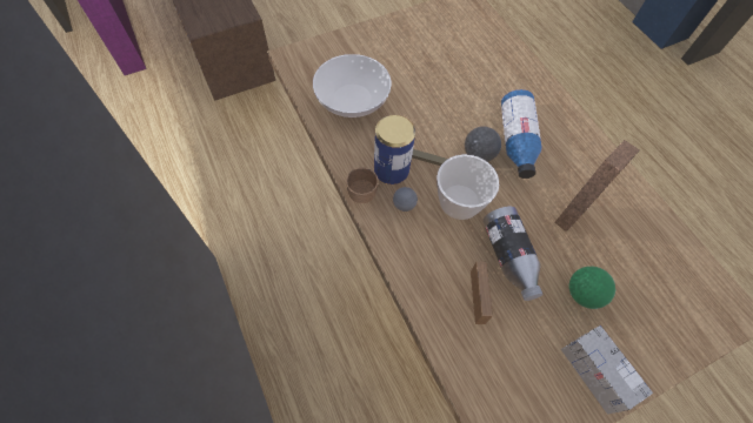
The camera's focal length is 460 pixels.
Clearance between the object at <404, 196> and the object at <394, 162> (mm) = 22 mm
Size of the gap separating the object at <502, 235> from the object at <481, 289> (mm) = 27 mm
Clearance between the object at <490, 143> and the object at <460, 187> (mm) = 33 mm
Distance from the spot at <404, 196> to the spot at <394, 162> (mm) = 60 mm
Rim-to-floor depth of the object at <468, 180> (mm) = 71 mm
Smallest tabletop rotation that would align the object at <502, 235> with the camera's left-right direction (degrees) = 76 deg
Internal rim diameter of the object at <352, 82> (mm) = 146 mm
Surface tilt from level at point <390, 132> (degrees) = 0 deg
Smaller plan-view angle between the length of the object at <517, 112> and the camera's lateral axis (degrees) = 87 deg
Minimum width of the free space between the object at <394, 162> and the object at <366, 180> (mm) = 10 mm
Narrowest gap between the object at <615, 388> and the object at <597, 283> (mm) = 36 mm
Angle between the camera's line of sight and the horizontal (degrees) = 62 deg
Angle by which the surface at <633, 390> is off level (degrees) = 0 deg
